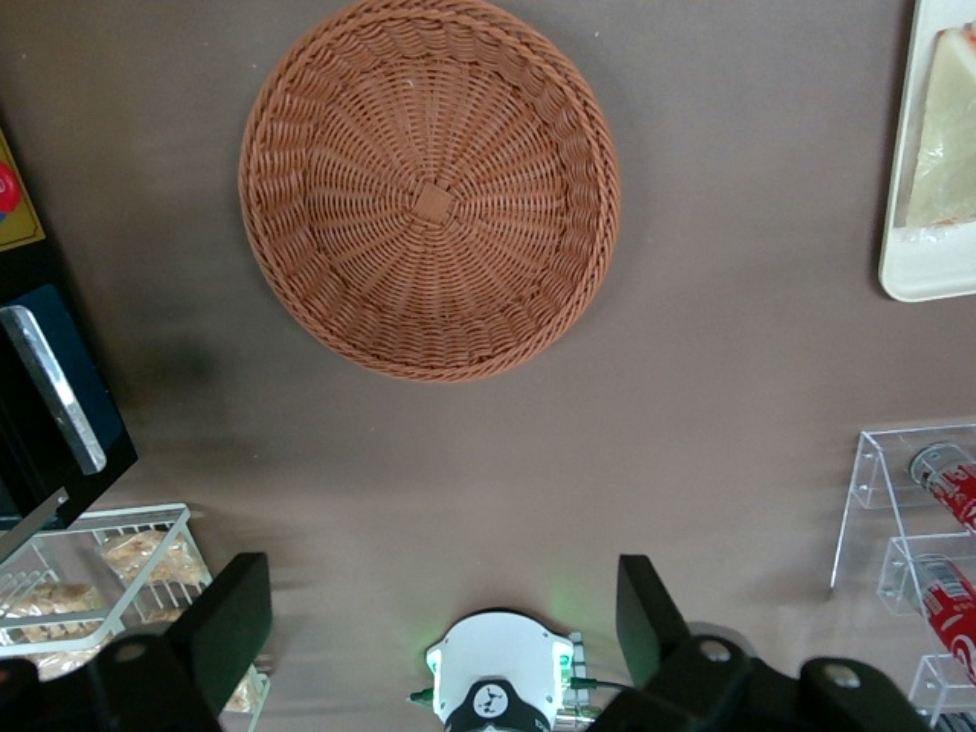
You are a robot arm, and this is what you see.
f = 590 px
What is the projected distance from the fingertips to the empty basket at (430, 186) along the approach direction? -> That'd be 351 millimeters.
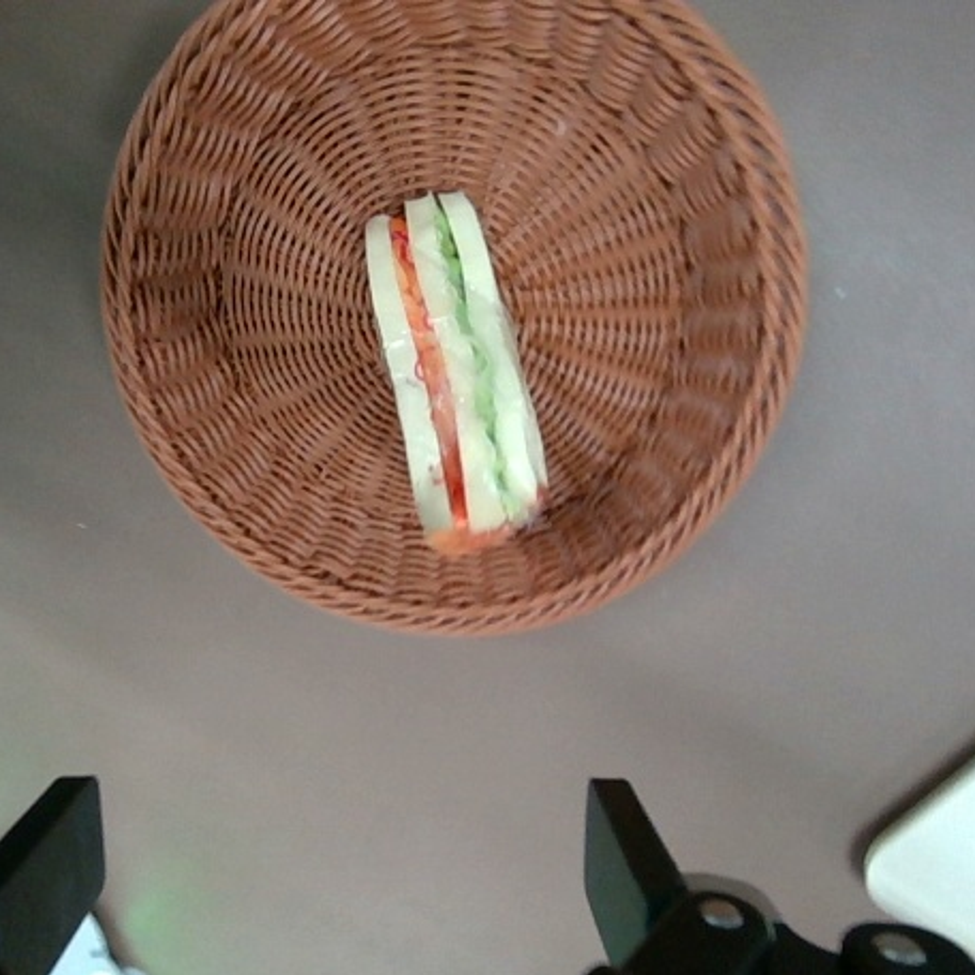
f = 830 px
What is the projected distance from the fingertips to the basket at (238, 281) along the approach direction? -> That'd be 253 millimeters.
